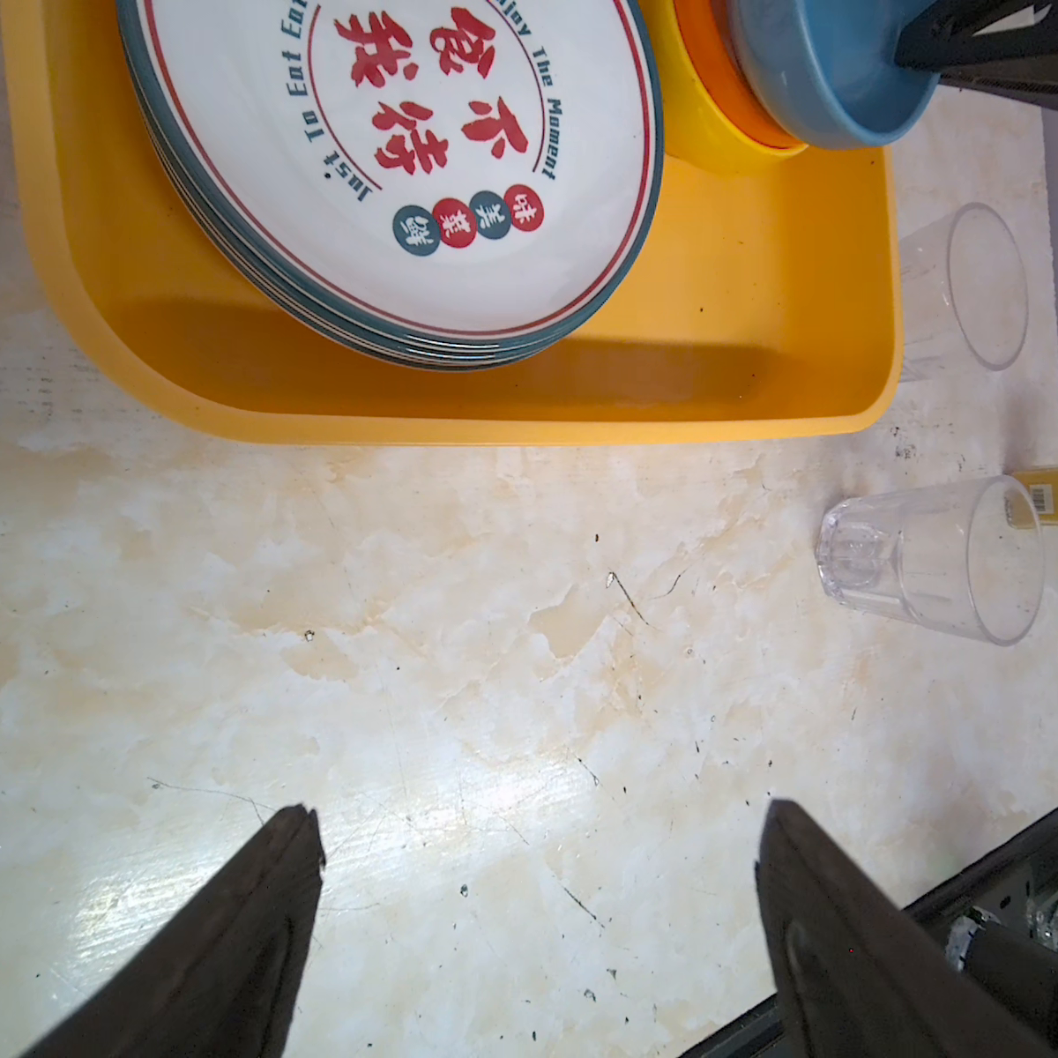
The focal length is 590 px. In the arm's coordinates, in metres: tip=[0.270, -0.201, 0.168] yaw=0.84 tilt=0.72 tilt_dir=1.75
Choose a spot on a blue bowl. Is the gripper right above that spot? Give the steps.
Blue bowl: at (820, 93)
Spot straight below the gripper: (336, 674)
Gap right in the image ≈ 0.150 m
Gap up in the image ≈ 0.203 m
Image right, in the arm's axes = (cos(yaw), sin(yaw)) = (cos(0.84), sin(0.84)) = (0.667, 0.745)
Image up, in the arm's axes = (-sin(yaw), cos(yaw)) = (-0.745, 0.667)
Move = gap right * image right + gap up * image up = 0.150 * (0.667, 0.745) + 0.203 * (-0.745, 0.667) = (-0.051, 0.247) m
Goal = tip + move = (0.270, -0.201) + (-0.051, 0.247) = (0.219, 0.046) m
Distance to move = sqrt((-0.051)^2 + 0.247^2) = 0.252 m
Lined up (within 0.02 m)? 0.252 >= 0.02, so no
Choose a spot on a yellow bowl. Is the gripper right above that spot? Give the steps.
Yellow bowl: at (703, 137)
Spot straight below the gripper: (336, 674)
Gap right in the image ≈ 0.150 m
Gap up in the image ≈ 0.223 m
Image right, in the arm's axes = (cos(yaw), sin(yaw)) = (cos(0.84), sin(0.84)) = (0.667, 0.745)
Image up, in the arm's axes = (-sin(yaw), cos(yaw)) = (-0.745, 0.667)
Move = gap right * image right + gap up * image up = 0.150 * (0.667, 0.745) + 0.223 * (-0.745, 0.667) = (-0.066, 0.260) m
Goal = tip + move = (0.270, -0.201) + (-0.066, 0.260) = (0.204, 0.059) m
Distance to move = sqrt((-0.066)^2 + 0.260^2) = 0.268 m
Lined up (within 0.02 m)? 0.268 >= 0.02, so no
